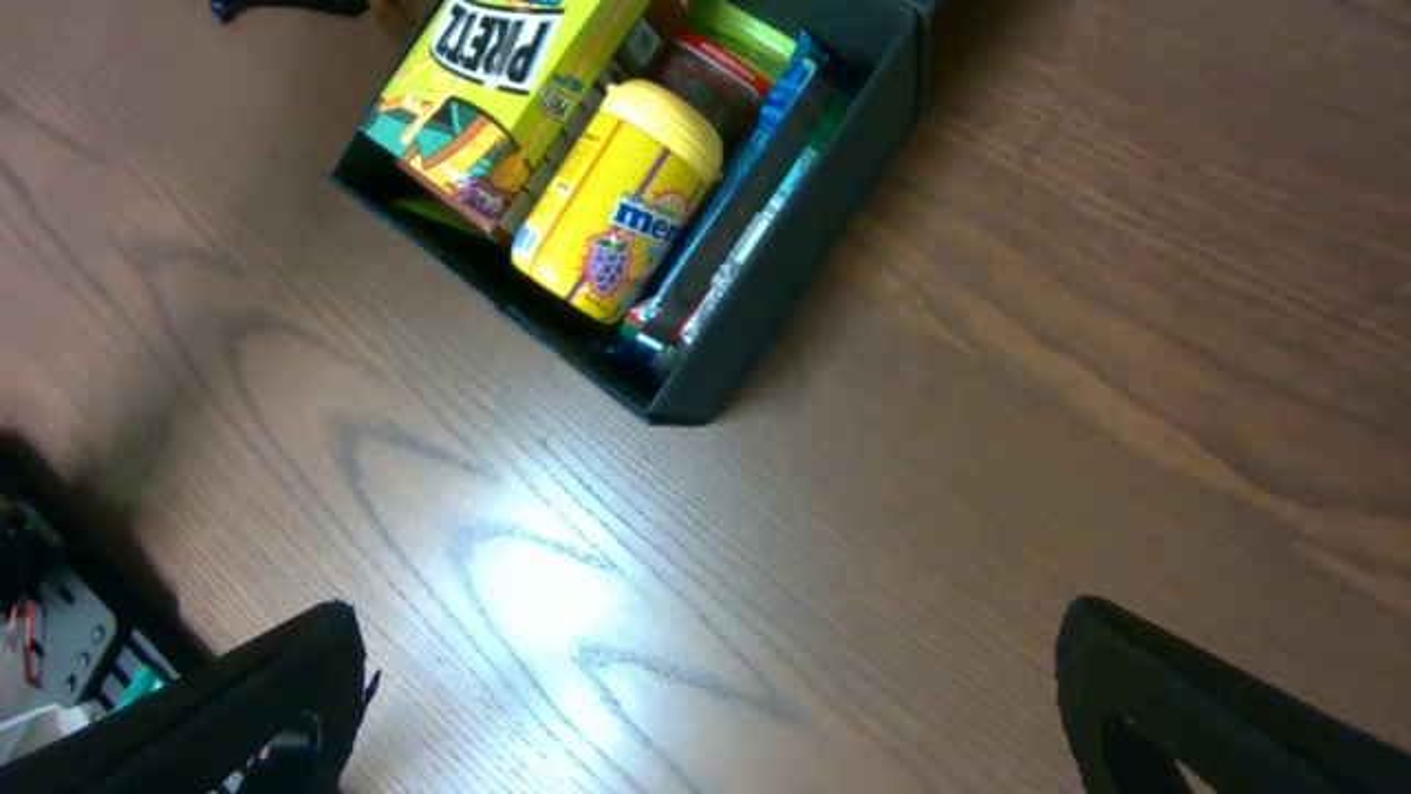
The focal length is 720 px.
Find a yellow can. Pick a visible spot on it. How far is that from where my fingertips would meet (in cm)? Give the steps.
Where the fingertips would meet: pixel (697, 655), depth: about 9.5 cm
Yellow can: pixel (640, 173), depth: about 28.3 cm
Ahead = object depth - fingertip depth = 28.3 - 9.5 = 18.8 cm
Right of the fingertips: about -2.3 cm
Down from the fingertips: about -12.2 cm
Total distance = sqrt(ahead^2 + right^2 + down^2) = sqrt(18.8^2 + (-2.3)^2 + (-12.2)^2) = 22.5 cm
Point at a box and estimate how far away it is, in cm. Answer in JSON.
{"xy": [733, 345], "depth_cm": 30.6}
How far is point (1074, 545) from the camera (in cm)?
30.0
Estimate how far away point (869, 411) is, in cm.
32.8
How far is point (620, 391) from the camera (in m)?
0.28
